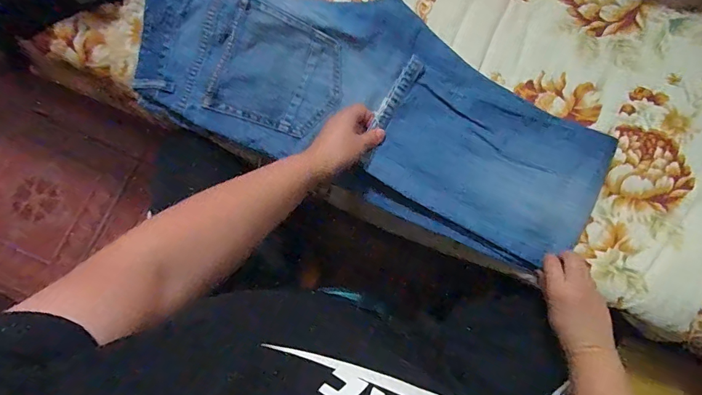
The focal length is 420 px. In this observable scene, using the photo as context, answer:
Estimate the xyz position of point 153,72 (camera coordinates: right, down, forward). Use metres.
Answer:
(-0.264, -0.170, 0.585)

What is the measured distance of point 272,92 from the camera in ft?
1.850

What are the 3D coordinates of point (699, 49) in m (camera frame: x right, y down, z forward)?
(0.471, -0.200, 0.524)

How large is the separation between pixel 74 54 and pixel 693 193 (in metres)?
0.869

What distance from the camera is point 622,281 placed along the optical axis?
496 millimetres

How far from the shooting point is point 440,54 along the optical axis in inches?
21.13

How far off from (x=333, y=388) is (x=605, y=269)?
1.362 feet

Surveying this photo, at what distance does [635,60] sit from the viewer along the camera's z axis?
537 mm

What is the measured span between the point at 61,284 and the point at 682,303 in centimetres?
61.8

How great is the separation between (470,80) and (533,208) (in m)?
0.187

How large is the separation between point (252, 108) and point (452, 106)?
266mm

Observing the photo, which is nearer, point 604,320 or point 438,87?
point 604,320

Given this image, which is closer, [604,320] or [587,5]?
[604,320]

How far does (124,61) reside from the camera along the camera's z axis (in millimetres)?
613

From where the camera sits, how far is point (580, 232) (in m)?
0.514

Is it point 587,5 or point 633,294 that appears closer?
point 633,294

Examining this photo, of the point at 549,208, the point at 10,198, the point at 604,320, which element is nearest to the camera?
the point at 604,320

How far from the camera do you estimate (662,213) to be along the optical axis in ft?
1.635

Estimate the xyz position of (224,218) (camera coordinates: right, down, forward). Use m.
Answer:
(-0.110, 0.018, 0.382)

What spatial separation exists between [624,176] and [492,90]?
0.201 m

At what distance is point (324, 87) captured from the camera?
56.4 cm

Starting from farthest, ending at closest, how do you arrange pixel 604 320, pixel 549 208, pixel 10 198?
pixel 10 198
pixel 549 208
pixel 604 320

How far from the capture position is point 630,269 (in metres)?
0.495
